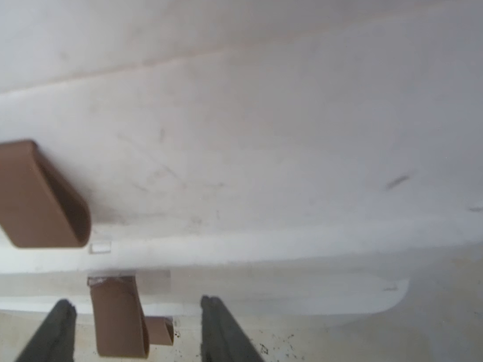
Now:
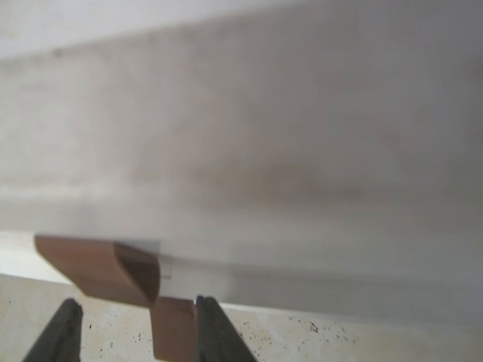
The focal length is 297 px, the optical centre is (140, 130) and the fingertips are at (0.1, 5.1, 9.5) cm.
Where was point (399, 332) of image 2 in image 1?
[342, 340]
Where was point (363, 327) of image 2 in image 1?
[308, 341]
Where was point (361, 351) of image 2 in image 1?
out of view
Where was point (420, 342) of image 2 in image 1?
[361, 348]
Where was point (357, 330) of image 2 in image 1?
[304, 346]
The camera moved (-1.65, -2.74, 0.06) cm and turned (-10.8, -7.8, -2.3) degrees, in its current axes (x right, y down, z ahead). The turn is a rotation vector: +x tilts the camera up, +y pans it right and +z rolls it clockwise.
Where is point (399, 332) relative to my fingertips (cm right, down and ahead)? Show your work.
Match in image 1: (342, 340)
Lens distortion: small
With the camera's turn undone = (342, 340) rotated by (10.8, 7.8, 2.3) degrees = (371, 289)
Parallax in y = 289 - 332 = -43 px
Pixels from centre = 289 - 130 = 159 px
Depth = (focal length * move down - pixels from centre * move ahead) / parallax = (297 * (-2.74) - 159 * 0.06) / (-43) = (-813.78 - 9.54) / (-43) = -823.32 / (-43) = 19.1 cm
Right of the camera ~ 16.8 cm
Down from the camera ~ 12.1 cm
Offset = (right, down, depth) - fingertips = (16.8, 12.1, 19.1) - (0.1, 5.1, 9.5) = (16.7, 7.0, 9.6) cm
If I closed now, would that point be between the fingertips? no
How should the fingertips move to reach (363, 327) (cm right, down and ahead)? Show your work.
Match in image 1: (308, 341)
Lens distortion: small
With the camera's turn undone = (308, 341) rotated by (10.8, 7.8, 2.3) degrees = (335, 286)
Parallax in y = 286 - 327 = -41 px
Pixels from centre = 286 - 130 = 156 px
Depth = (focal length * move down - pixels from centre * move ahead) / parallax = (297 * (-2.74) - 156 * 0.06) / (-41) = (-813.78 - 9.36) / (-41) = -823.14 / (-41) = 20.1 cm
Right of the camera ~ 15.2 cm
Down from the camera ~ 12.4 cm
Offset = (right, down, depth) - fingertips = (15.2, 12.4, 20.1) - (0.1, 5.1, 9.5) = (15.1, 7.3, 10.6) cm
If I closed now, would that point be between the fingertips? no
